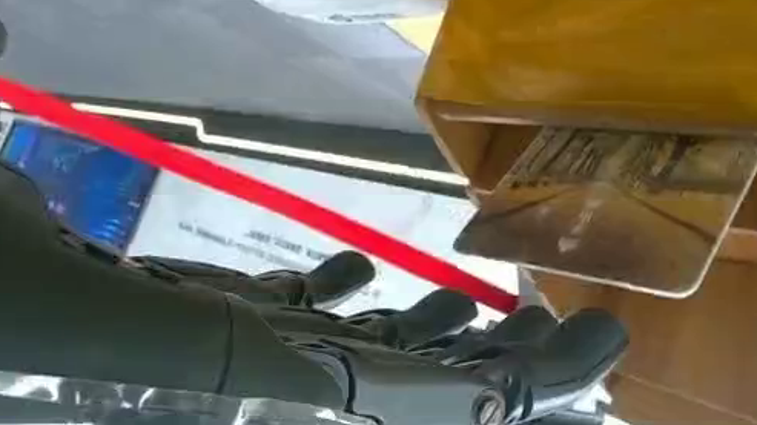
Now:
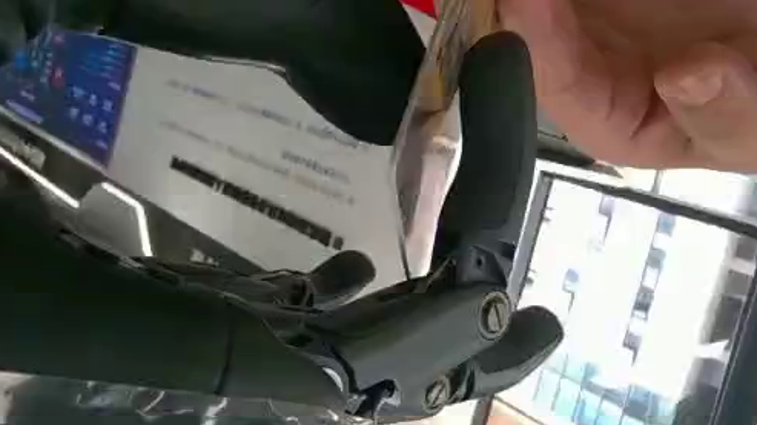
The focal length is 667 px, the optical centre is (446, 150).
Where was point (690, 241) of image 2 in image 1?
out of view
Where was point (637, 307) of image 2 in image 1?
out of view
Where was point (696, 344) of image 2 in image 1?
out of view
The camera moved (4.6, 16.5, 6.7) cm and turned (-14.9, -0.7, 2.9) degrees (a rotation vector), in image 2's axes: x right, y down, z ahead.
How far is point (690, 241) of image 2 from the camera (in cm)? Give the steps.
Match in image 1: out of view, so can't triangulate
Estimated depth: about 359.8 cm
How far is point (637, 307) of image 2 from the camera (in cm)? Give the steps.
Match in image 1: out of view, so can't triangulate
Estimated depth: about 372.9 cm
